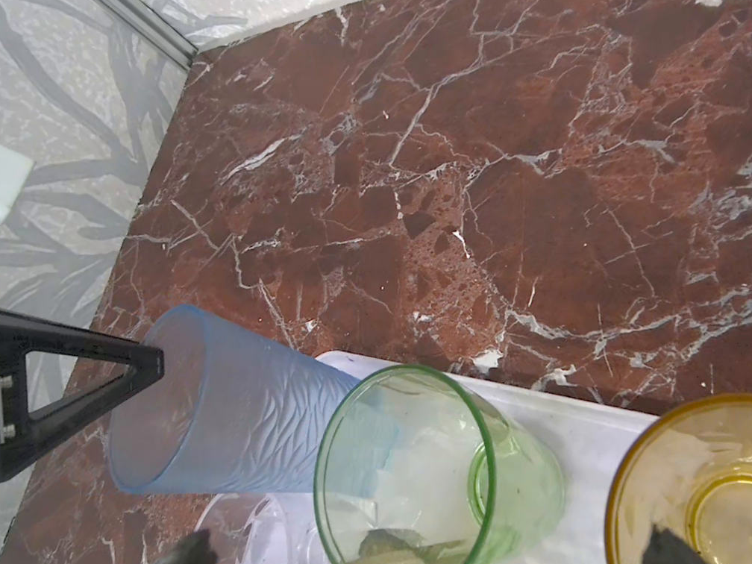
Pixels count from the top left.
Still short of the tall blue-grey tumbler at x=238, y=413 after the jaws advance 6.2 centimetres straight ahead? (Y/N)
Y
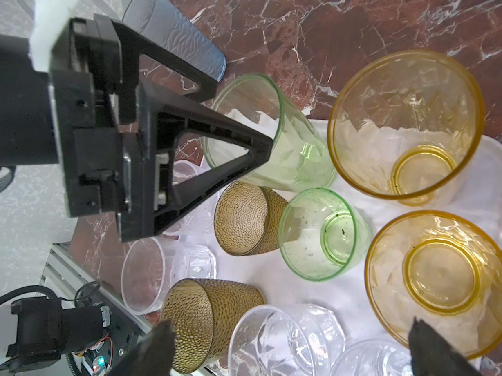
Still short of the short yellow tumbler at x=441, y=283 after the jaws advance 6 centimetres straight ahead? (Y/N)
Y
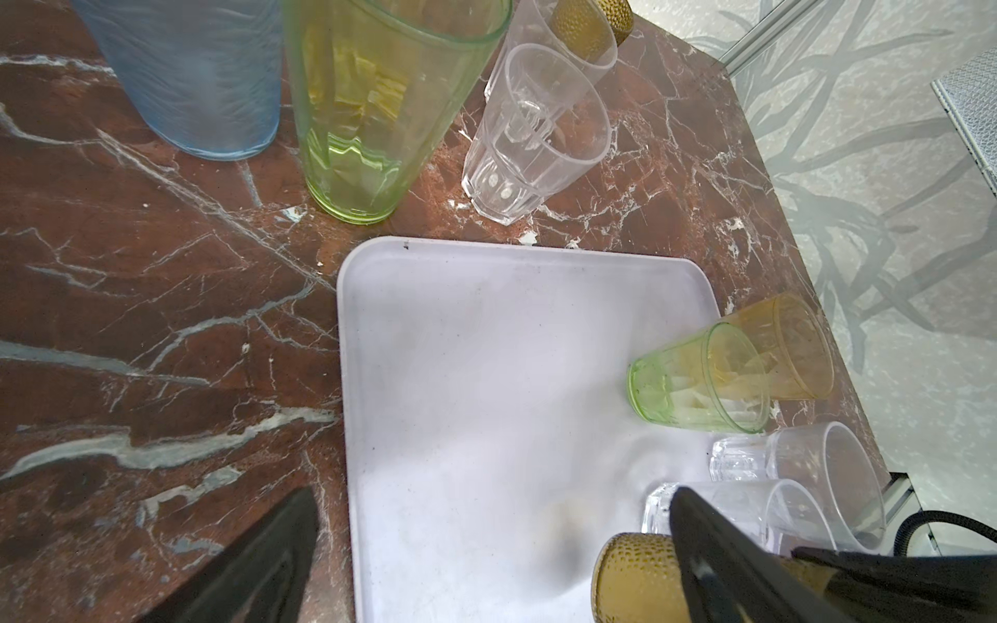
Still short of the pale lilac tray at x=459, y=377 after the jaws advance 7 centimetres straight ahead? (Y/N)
Y
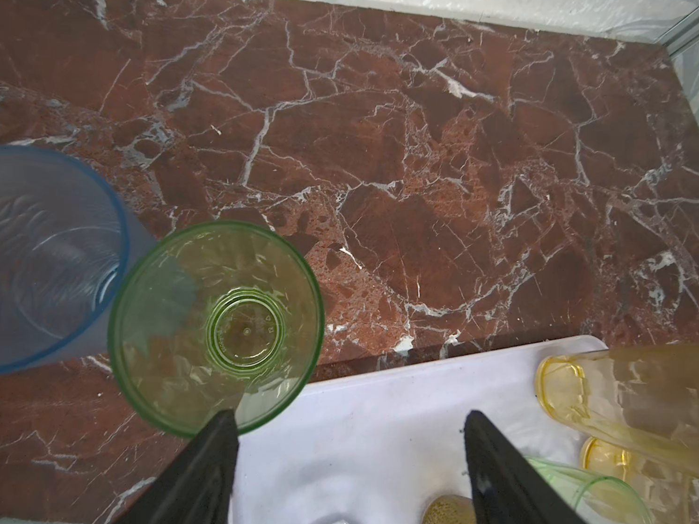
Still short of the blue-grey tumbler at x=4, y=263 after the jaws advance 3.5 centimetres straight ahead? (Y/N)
Y
